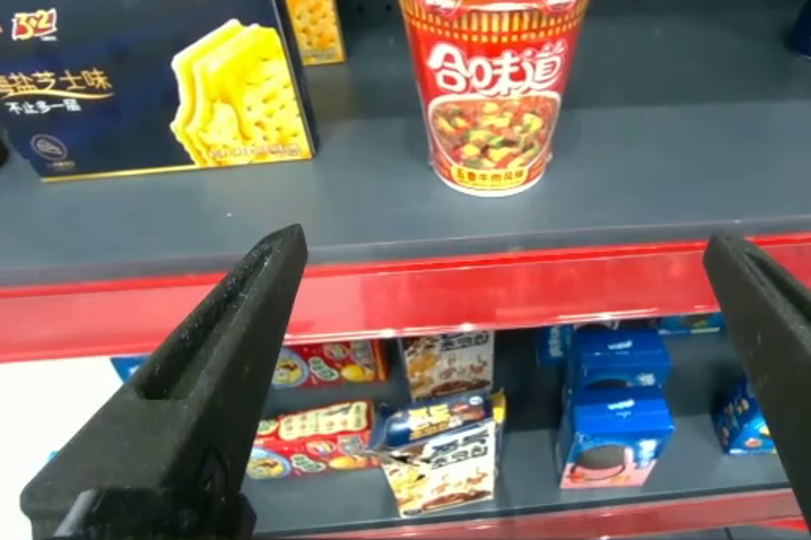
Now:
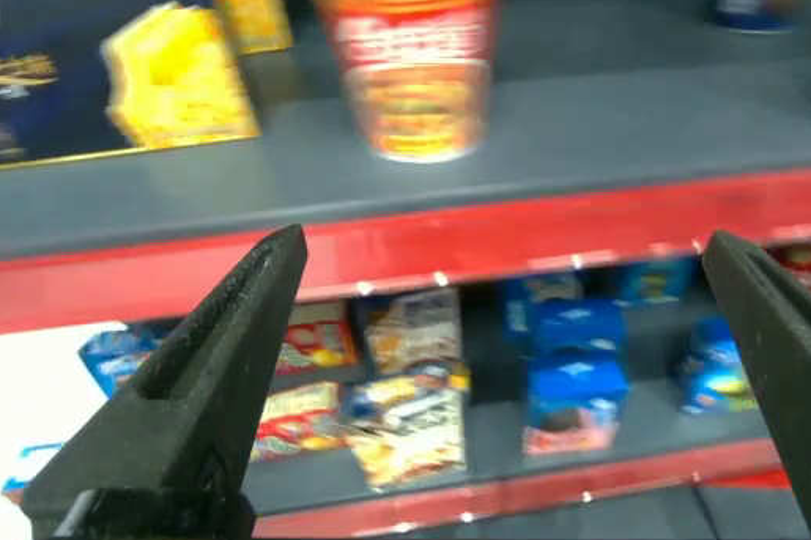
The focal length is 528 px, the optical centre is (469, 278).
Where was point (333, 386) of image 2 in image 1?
[363, 405]
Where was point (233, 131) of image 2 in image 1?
[291, 152]
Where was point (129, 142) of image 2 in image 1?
[184, 159]
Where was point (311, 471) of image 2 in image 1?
[337, 492]
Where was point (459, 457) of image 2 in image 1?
[490, 487]
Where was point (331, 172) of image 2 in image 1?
[393, 202]
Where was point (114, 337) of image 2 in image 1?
hidden
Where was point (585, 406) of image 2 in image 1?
[624, 443]
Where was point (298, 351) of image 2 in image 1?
[326, 365]
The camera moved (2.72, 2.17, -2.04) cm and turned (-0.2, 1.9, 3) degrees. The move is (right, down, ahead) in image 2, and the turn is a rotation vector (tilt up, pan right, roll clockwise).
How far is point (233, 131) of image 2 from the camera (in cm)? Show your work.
Match in image 1: (291, 152)
Lens distortion: small
With the camera's turn undone = (291, 152) rotated by (0.2, -1.9, -3) degrees = (265, 159)
Parallax in x = 265 - 233 = 32 px
Pixels from centre = 265 - 469 = -204 px
Depth = (focal length · move right - pixels from centre · move ahead) / parallax = (528 · 2.72 - (-204) · (-2.04)) / 32 = (1436.16 - 416.16) / 32 = 1020 / 32 = 31.9 cm
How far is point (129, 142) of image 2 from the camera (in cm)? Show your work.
Match in image 1: (184, 159)
Lens distortion: small
With the camera's turn undone = (184, 159) rotated by (0.2, -1.9, -3) degrees = (155, 171)
Parallax in y = 171 - 142 = 29 px
Pixels from centre = 171 - 278 = -107 px
Depth = (focal length · move down - pixels from centre · move ahead) / parallax = (528 · 2.17 - (-107) · (-2.04)) / 29 = (1145.76 - 218.28) / 29 = 927.48 / 29 = 32.0 cm
